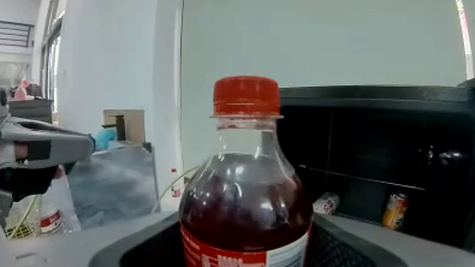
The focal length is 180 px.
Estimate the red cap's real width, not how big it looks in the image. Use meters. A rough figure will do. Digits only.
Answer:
0.02
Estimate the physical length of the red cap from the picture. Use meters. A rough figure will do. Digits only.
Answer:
0.03
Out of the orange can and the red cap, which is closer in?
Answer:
red cap
